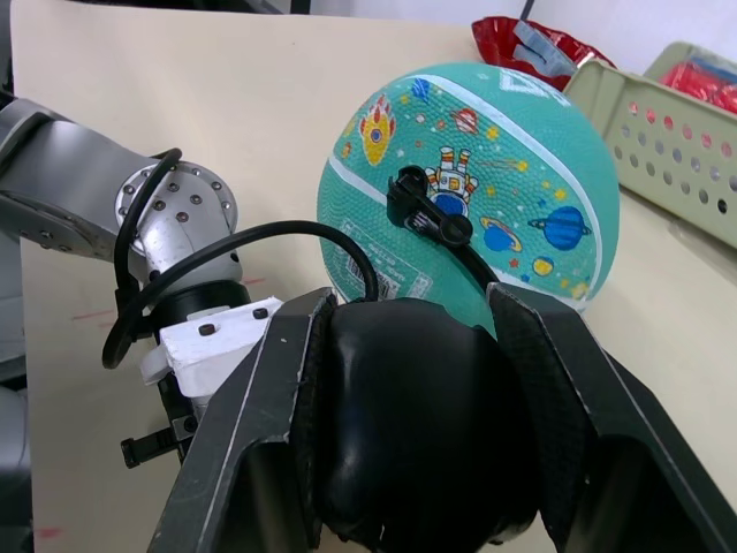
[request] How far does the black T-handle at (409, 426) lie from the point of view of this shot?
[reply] around 6.9 cm
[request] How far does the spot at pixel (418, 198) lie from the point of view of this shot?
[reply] around 19.3 cm
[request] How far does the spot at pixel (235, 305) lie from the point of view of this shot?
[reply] around 22.0 cm
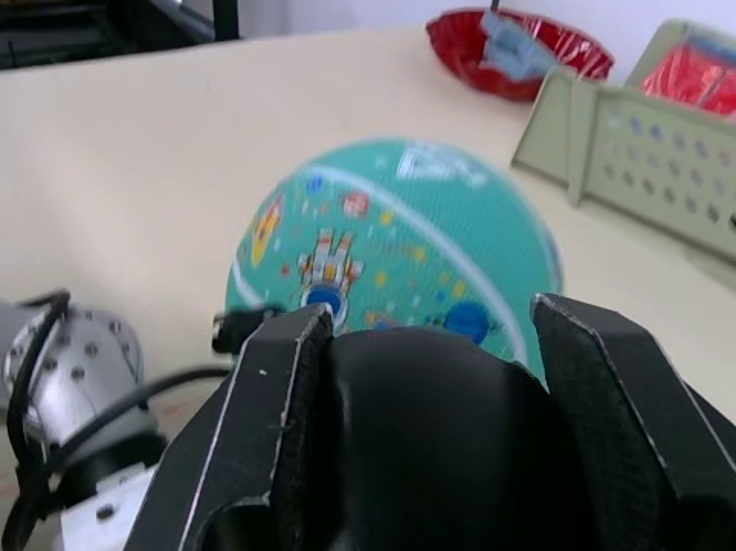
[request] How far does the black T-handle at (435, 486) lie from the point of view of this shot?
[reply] around 6.7 cm
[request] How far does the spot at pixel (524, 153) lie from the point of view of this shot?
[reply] around 57.1 cm
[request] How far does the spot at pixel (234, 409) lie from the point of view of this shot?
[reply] around 6.6 cm
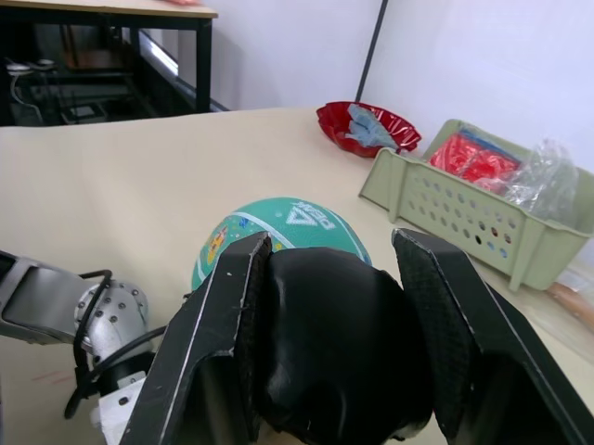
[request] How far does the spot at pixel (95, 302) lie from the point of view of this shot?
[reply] around 30.1 cm
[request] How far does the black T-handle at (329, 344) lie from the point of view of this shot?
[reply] around 6.7 cm
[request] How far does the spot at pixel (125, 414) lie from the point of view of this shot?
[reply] around 23.3 cm
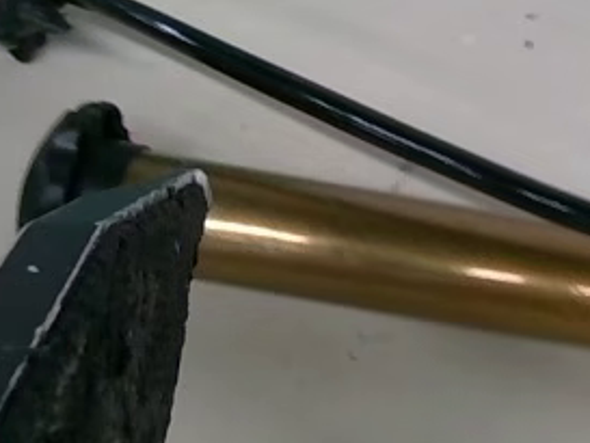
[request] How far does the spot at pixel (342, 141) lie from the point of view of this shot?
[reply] around 24.1 cm
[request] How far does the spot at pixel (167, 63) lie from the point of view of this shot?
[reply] around 27.0 cm
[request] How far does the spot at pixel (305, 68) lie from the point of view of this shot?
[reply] around 25.7 cm
